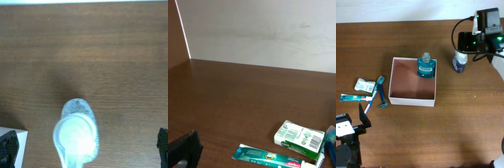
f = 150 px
### Relative to my gripper, is the soap box at <299, 137> on the left or the right?
Right.

### Guess how far the soap box at <299, 137> is from the lens. No need to be exact.
Depth: 0.28 m.

